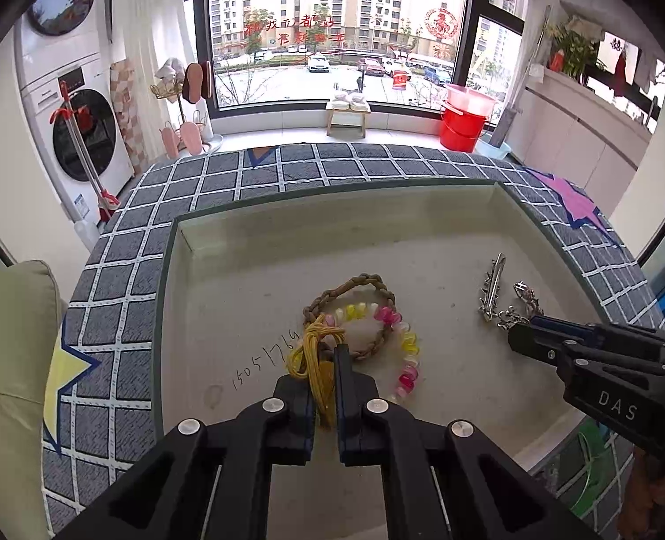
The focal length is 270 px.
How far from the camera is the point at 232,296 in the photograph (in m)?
0.17

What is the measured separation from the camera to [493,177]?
30.4 cm

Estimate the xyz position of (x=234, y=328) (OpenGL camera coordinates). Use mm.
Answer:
(-58, -34, -151)

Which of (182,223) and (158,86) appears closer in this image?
(182,223)

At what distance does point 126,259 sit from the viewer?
0.601 ft

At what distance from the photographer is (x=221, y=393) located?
125mm

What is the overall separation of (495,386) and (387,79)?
200.5cm

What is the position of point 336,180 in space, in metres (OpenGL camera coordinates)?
(0.004, 0.088, -0.258)

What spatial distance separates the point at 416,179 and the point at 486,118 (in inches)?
72.40

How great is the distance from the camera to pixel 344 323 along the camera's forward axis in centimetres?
14.5

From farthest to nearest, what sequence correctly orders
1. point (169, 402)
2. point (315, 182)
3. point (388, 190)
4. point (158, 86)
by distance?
point (158, 86) → point (315, 182) → point (388, 190) → point (169, 402)

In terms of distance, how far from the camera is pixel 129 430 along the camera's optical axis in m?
0.10

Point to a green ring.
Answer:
(589,474)

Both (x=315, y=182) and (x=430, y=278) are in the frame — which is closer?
(x=430, y=278)

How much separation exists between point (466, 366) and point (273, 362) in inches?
4.40

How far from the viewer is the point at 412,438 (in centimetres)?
6.2

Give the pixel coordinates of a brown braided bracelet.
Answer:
(360, 280)

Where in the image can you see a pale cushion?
(3, 356)

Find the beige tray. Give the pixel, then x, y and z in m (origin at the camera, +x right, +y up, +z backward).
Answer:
(325, 219), at (-0.005, 0.037, -0.197)

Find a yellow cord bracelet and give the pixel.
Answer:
(311,356)

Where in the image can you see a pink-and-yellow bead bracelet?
(406, 347)

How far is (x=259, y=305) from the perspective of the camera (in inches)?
6.35

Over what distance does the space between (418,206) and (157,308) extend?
20.0 cm
